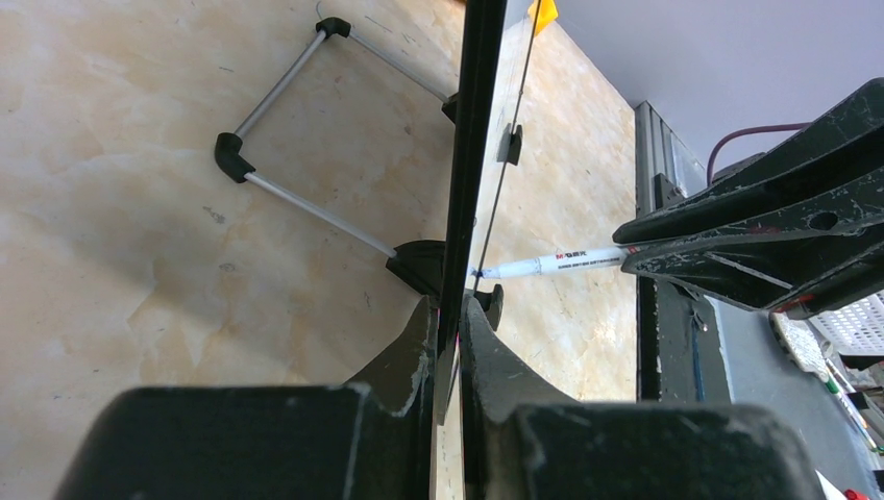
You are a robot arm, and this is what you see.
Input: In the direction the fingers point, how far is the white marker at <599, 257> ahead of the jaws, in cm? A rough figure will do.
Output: 6
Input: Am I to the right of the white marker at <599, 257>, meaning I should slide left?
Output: no
